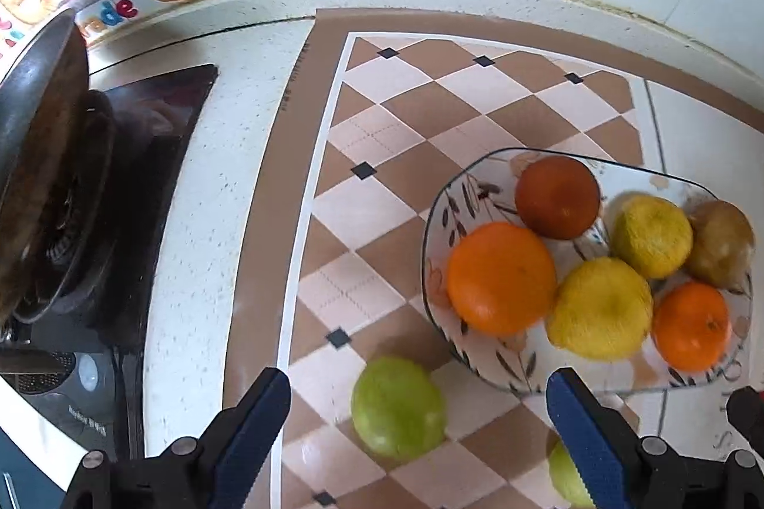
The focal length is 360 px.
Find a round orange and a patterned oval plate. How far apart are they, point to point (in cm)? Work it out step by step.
Round orange: at (500, 270), depth ≈ 18.2 cm
Patterned oval plate: at (520, 363), depth ≈ 21.5 cm
Offset in the image plane ≈ 6.2 cm
Depth offset = 21.5 - 18.2 = 3.3 cm
Total distance = sqrt(offset in the image plane^2 + depth offset^2) = sqrt(6.2^2 + 3.3^2) = 7.0 cm
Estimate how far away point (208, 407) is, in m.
0.227
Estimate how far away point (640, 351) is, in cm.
21.9
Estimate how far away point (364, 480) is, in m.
0.218
